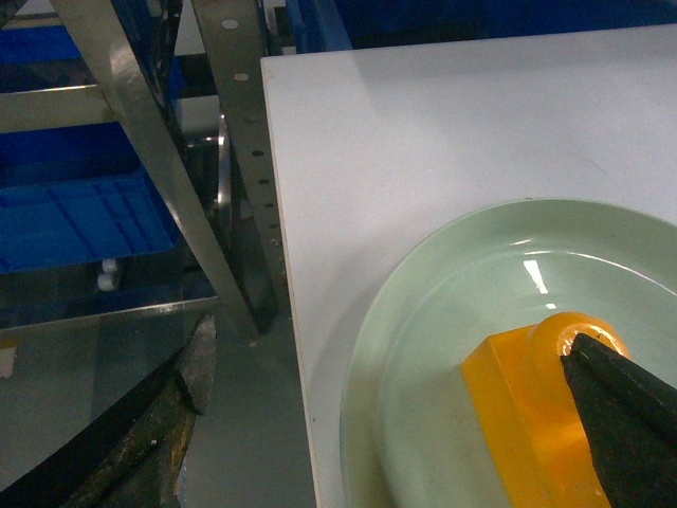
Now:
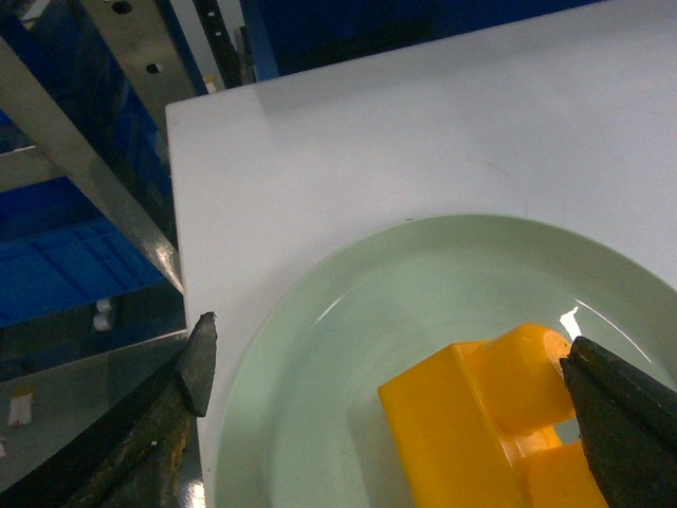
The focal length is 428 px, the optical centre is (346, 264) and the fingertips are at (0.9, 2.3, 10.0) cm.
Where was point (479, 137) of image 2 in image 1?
[577, 129]
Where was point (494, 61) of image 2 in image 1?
[588, 63]
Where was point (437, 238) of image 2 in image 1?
[540, 221]
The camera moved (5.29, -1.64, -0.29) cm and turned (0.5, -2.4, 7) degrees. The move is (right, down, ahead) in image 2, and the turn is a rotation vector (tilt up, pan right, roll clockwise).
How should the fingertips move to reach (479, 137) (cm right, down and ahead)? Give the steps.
In image 1: (577, 129)
Lens distortion: small
With the camera's turn undone = (577, 129) rotated by (-0.5, 2.4, -7) degrees = (581, 101)
Disparity in x = 581 − 479 = 102 px
Pixels from centre = 581 − 346 = 235 px
Depth = (focal length × move right − pixels from centre × move ahead) ÷ disparity = (428 × 5.29 − 235 × (-0.29)) ÷ 102 = (2264.12 − (-68.15)) ÷ 102 = 2332.27 ÷ 102 = 22.9 cm
Right of the camera ≈ 7.2 cm
Down from the camera ≈ -6.9 cm
From the fingertips = (right, down, depth) − fingertips = (7.2, -6.9, 22.9) − (0.9, 2.3, 10.0) = (6.3, -9.2, 12.9) cm
If I closed now, would that point be between the fingertips? no
